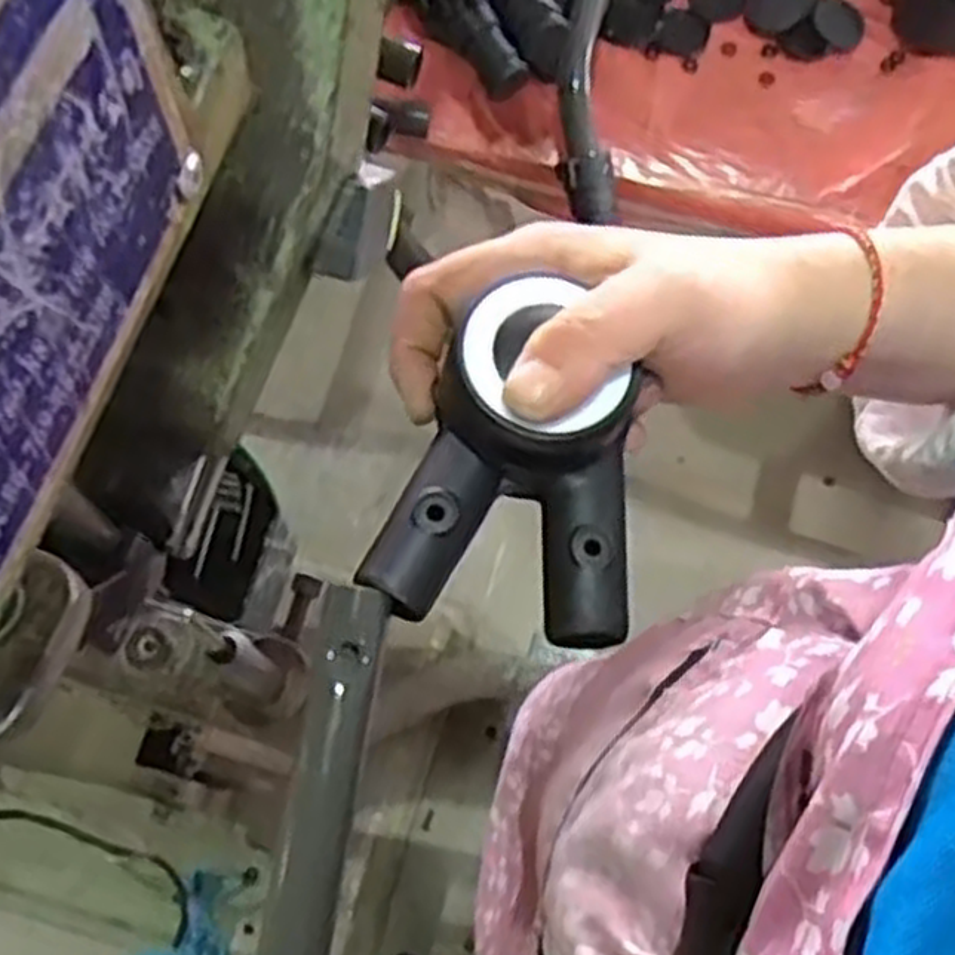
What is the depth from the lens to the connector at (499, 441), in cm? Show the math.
Edges: (548, 274), (551, 643)
Real size parallel to the image plane ≈ 10.6 cm
Apparent size = √((551 - 548)² + (643 - 274)²) = 369 px
Focal length ≈ 1070 px
Depth = focal length × real size / apparent size = 1070 × 10.6 / 369 = 30.7 cm
